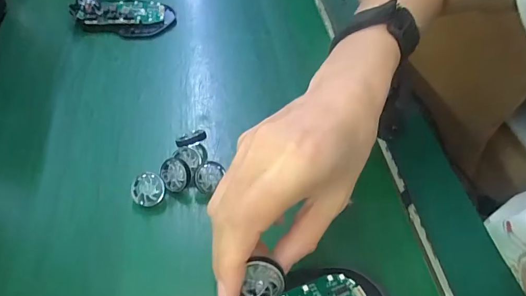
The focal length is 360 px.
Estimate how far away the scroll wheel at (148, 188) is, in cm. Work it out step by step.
Opposite edges: (148, 172), (148, 208)
Actual size: about 2.8 cm
Apparent size = 208 - 172 = 36 px
Depth = focal length * actual size / apparent size = 360 * 2.8 / 36 = 28.0 cm
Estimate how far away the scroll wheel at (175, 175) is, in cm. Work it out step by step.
Opposite edges: (174, 156), (174, 193)
Actual size: about 2.9 cm
Apparent size = 193 - 156 = 37 px
Depth = focal length * actual size / apparent size = 360 * 2.9 / 37 = 28.2 cm
